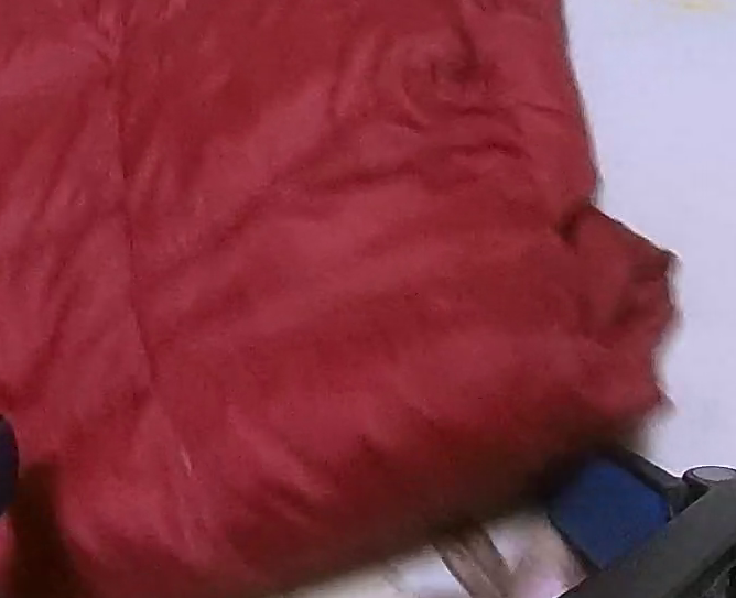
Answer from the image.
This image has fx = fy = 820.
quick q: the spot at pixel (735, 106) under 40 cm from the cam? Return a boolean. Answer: true
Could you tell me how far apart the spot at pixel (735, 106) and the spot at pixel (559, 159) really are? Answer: I get 4.9 cm.
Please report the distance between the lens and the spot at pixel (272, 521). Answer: 13.9 cm.
